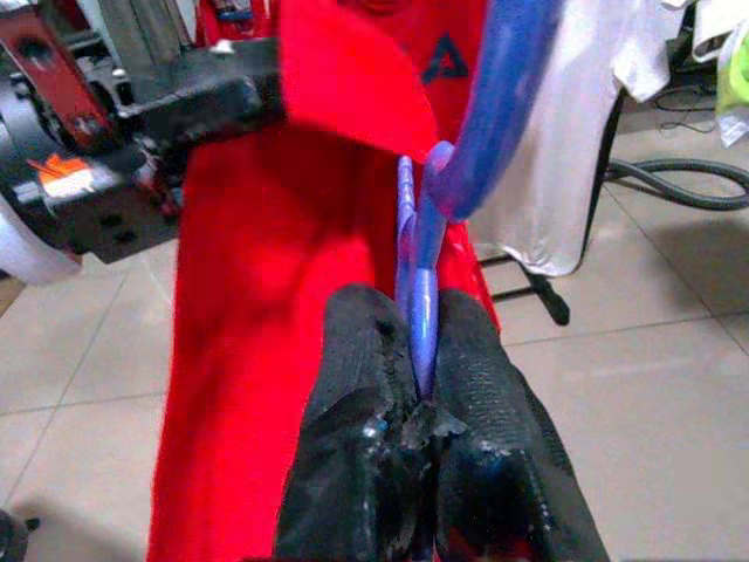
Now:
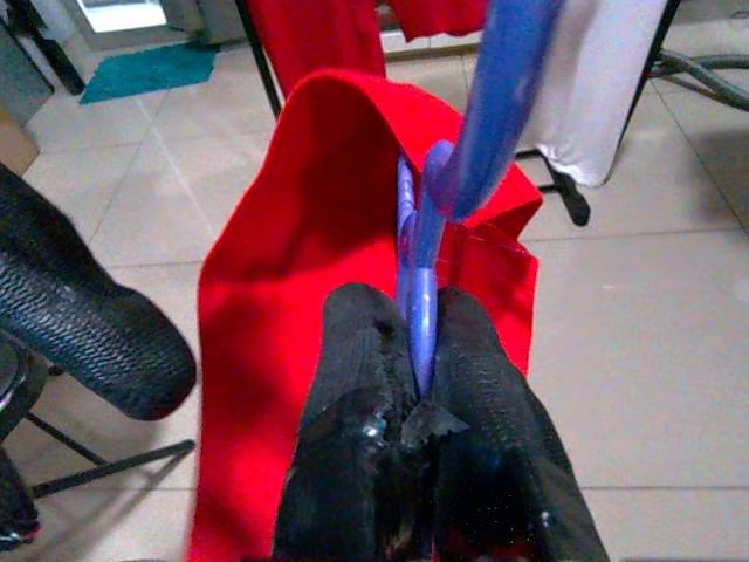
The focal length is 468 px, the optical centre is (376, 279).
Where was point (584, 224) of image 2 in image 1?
[565, 323]
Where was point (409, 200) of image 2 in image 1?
on the gripper
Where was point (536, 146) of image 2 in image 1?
[509, 252]
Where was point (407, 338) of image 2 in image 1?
on the gripper
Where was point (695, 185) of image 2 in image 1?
[660, 278]
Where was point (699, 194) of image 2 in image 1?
[665, 286]
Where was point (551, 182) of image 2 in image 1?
[528, 284]
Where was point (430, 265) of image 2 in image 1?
on the gripper
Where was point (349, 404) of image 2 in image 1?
on the gripper
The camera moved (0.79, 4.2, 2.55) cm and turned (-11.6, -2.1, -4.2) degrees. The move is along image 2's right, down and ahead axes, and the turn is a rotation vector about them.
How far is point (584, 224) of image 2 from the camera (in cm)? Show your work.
In image 1: (565, 323)
Lens distortion: small
Corrected for the turn = (565, 323) rotated by (11.6, 2.1, 4.2) degrees = (585, 243)
Parallax in y = 243 - 224 = 19 px
Pixels from centre = 243 - 279 = -36 px
Depth = (focal length * move down - pixels from centre * move ahead) / parallax = (468 * 4.2 - (-36) * 2.55) / 19 = (1965.6 - (-91.8)) / 19 = 2057.4 / 19 = 108.3 cm
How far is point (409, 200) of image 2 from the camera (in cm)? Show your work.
In image 1: it moves with the camera, so can't triangulate
Depth by eye: about 10.3 cm
